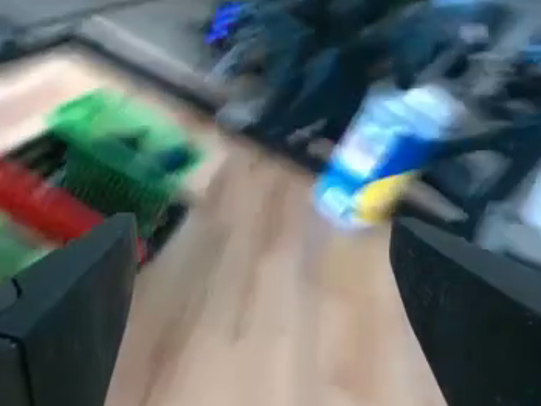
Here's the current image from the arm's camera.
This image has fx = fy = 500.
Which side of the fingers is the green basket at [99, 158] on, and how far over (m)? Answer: Around 0.128 meters to the left.
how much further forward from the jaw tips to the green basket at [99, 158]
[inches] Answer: Looks like 14.2 inches.
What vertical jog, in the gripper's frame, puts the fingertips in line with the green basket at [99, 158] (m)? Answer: The gripper should go 0.121 meters down.
